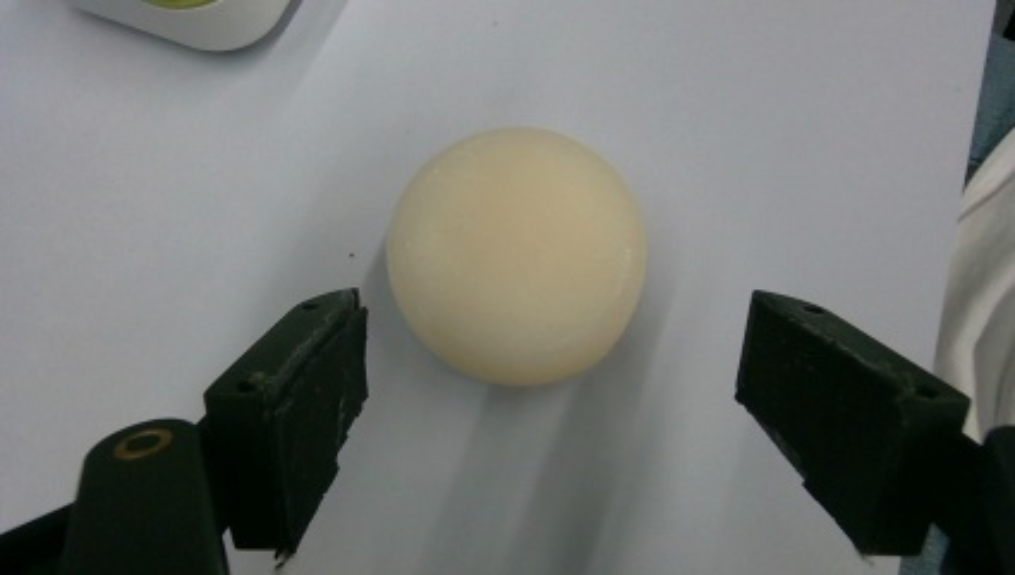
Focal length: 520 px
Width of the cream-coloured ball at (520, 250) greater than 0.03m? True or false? true
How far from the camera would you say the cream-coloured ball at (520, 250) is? Approximately 12.1cm.
